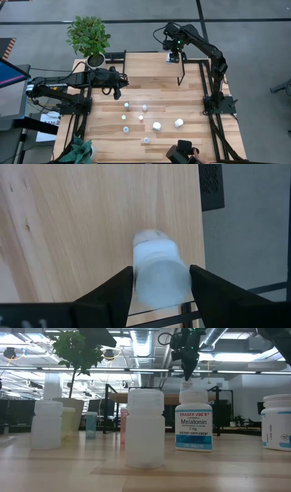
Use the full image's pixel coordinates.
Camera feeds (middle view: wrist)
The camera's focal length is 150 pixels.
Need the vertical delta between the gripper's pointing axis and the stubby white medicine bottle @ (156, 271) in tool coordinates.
You need 1.1 centimetres up.

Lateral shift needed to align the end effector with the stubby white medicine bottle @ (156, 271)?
That's 0.4 centimetres left.

